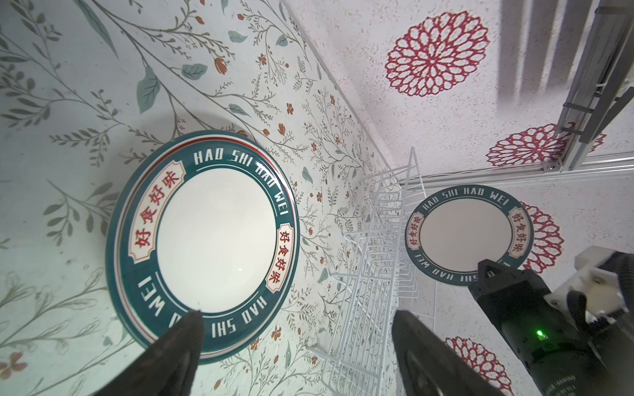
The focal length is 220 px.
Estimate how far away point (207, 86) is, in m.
0.234
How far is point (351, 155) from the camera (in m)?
0.497
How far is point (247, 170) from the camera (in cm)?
24.5
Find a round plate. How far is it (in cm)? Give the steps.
Position in the image: (203, 246)
Edge pixels: (112, 217), (294, 271)
Apparent span = sqrt((294 - 112)**2 + (271 - 217)**2) = 190 px
Actual span ~ 19.3 cm
Depth = focal length * actual span / apparent span = 220 * 19.3 / 190 = 22.3 cm
